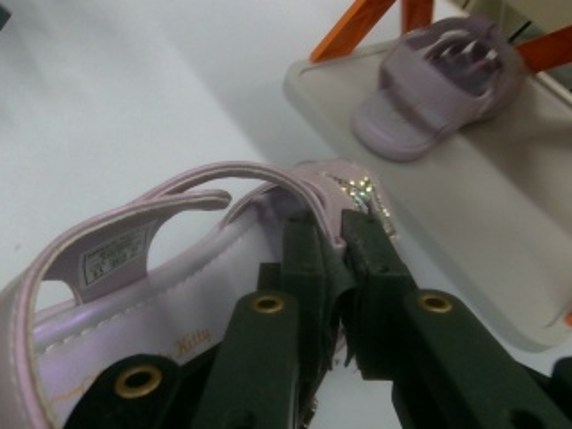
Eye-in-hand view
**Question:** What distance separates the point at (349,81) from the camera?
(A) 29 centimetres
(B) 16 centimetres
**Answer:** A

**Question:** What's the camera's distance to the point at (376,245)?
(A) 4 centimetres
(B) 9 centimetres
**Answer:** B

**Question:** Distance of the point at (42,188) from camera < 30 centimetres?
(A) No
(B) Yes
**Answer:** B

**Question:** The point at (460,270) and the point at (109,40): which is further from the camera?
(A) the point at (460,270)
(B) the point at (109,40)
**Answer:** B

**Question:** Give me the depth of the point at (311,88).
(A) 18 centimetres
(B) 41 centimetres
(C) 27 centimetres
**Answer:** C

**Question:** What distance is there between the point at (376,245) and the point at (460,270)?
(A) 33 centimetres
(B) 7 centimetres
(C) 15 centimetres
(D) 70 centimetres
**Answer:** C

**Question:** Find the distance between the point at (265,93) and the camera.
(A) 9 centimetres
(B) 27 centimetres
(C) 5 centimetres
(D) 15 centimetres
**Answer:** B

